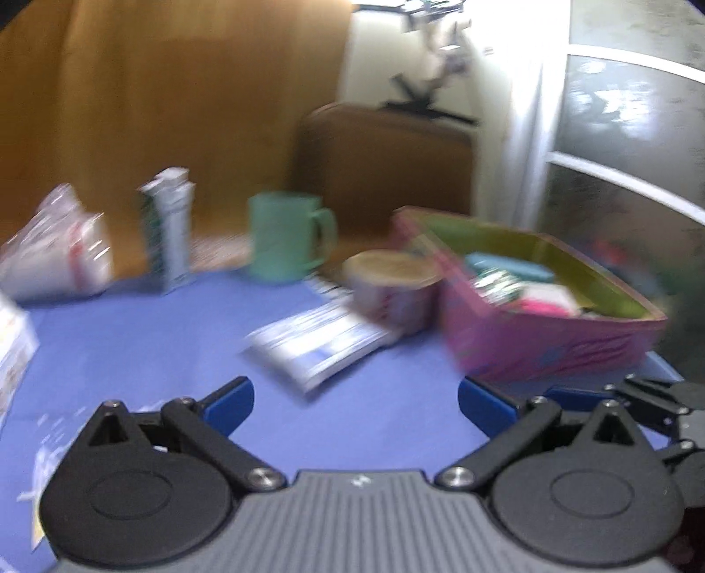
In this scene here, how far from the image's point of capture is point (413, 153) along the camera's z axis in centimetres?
48.5

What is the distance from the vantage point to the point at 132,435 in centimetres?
6.6

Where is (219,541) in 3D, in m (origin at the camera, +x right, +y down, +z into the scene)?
(-0.023, 0.040, 0.040)

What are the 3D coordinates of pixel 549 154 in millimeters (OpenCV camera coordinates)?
(411, -321, 576)

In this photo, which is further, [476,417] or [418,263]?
[418,263]

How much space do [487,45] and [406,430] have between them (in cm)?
70.3

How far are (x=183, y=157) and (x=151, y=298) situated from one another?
19.4 cm

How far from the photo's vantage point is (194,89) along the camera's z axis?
1.027ft

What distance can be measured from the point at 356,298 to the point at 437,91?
435mm

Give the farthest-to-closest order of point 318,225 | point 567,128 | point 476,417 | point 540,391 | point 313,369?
point 567,128, point 318,225, point 540,391, point 313,369, point 476,417

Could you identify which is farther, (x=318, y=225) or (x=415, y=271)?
(x=318, y=225)

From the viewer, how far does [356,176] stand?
455 mm

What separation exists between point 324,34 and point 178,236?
1.124 feet

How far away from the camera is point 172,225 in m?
0.297

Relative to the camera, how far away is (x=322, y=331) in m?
0.256

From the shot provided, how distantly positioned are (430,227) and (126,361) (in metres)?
0.439

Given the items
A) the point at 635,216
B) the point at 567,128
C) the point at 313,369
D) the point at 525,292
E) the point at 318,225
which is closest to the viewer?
the point at 313,369

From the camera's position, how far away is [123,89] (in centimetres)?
26.1

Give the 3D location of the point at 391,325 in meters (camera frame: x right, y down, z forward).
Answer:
(0.026, 0.020, 0.282)

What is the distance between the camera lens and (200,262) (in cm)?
38.9

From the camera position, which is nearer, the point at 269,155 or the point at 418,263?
the point at 418,263

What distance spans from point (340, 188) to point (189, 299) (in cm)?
26.2

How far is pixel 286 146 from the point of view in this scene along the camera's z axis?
0.416 meters
